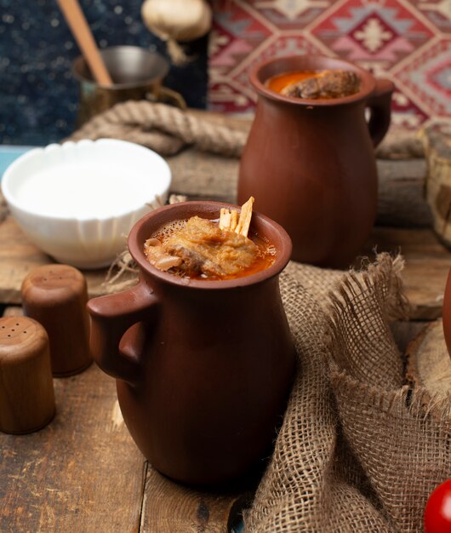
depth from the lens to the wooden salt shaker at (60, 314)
Roughly 76.8 cm from the viewpoint.
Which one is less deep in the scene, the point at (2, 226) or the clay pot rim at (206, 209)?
I'd say the clay pot rim at (206, 209).
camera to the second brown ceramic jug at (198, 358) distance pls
Roughly 64.8 cm from the viewpoint.
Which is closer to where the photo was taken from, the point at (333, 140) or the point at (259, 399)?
That's the point at (259, 399).
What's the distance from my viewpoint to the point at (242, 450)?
The depth is 67.9 cm.
